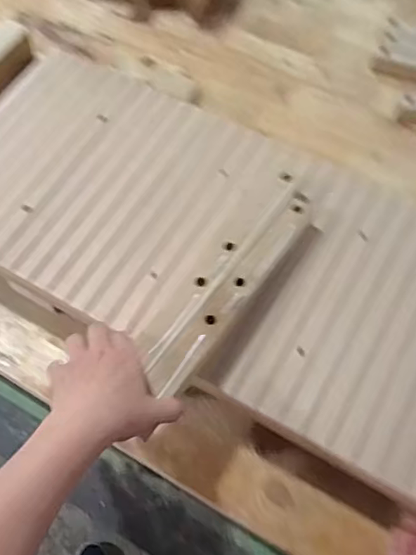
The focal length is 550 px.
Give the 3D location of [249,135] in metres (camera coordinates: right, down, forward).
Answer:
(0.047, -0.174, 0.717)

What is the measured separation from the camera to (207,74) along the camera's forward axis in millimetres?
860

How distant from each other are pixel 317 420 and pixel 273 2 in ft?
2.28

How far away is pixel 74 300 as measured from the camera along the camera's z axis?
0.58 metres

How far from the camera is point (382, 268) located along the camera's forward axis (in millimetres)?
631

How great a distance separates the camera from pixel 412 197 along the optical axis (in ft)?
2.29

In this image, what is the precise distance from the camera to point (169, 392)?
0.49m

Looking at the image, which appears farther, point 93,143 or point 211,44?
point 211,44

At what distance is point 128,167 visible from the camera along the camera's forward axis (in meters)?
0.68

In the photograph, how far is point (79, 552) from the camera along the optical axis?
1178mm

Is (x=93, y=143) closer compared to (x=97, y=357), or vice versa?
(x=97, y=357)

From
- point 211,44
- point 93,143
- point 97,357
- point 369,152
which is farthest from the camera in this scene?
point 211,44

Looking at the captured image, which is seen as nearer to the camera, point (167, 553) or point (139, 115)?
point (167, 553)

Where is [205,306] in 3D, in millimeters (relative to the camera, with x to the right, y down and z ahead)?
(-5, 30, 545)

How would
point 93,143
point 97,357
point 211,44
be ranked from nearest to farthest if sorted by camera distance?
point 97,357 → point 93,143 → point 211,44

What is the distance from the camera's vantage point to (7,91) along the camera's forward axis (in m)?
0.73

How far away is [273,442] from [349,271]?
0.20 metres

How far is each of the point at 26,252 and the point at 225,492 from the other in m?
0.34

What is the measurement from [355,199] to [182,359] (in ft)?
0.98

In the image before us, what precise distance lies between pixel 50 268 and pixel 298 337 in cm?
27.8

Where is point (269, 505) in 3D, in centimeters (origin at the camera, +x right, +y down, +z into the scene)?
(6.0, 23.3, 56.2)

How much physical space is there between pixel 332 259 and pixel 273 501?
0.27 m

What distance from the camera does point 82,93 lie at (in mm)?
727
